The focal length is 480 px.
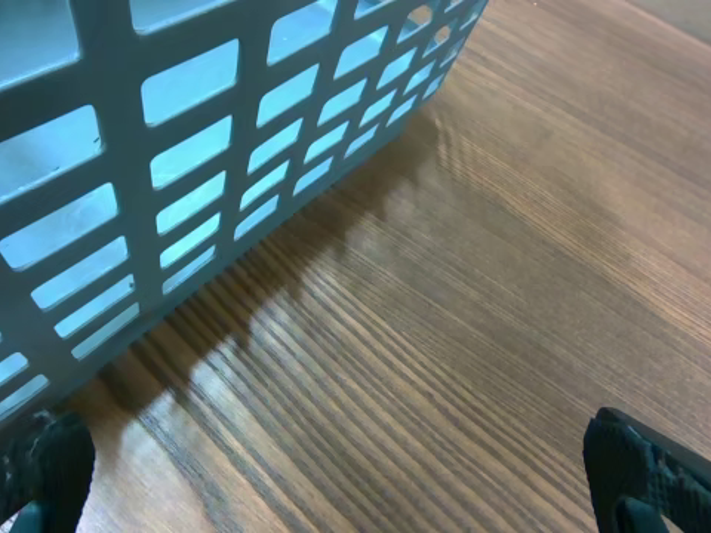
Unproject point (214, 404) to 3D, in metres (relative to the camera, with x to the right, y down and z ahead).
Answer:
(-0.063, 0.061, 0.211)

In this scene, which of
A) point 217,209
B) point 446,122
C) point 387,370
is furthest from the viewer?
point 446,122

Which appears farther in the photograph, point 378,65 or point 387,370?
point 387,370

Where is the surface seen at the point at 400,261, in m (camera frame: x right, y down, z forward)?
(0.025, -0.003, 0.273)

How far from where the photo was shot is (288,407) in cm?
21.7

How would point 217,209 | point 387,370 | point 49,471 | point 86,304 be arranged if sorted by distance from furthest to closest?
point 387,370 > point 217,209 > point 86,304 > point 49,471

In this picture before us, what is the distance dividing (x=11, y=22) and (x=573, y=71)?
431 mm

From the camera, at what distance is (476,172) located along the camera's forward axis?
32.5cm

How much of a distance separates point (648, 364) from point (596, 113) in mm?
220

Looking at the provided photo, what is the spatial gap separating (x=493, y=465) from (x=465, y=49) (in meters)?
0.331

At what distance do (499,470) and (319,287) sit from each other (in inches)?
4.84

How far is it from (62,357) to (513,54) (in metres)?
0.408

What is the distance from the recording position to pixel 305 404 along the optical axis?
219 mm

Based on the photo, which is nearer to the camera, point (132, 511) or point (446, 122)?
point (132, 511)

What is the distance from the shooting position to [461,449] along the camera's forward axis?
0.731ft

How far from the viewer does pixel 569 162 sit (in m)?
0.351

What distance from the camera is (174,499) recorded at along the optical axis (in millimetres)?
189

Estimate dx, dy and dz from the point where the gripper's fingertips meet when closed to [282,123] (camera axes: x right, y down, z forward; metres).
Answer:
(-0.021, -0.082, 0.065)

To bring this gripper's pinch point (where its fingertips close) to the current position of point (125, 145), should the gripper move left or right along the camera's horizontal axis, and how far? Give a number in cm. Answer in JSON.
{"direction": "left", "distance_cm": 4.8}

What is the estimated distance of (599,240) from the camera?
0.314 m

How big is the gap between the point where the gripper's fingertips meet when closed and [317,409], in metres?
0.129

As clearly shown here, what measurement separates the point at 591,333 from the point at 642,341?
3.1 centimetres

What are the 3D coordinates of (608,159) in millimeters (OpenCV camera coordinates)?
(189, -80, 363)

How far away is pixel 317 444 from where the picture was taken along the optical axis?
21.1cm

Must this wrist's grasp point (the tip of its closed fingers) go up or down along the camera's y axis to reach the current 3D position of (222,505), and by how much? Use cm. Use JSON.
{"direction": "down", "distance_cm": 6.3}

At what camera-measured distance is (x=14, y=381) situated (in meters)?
0.150

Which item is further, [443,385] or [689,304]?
[689,304]
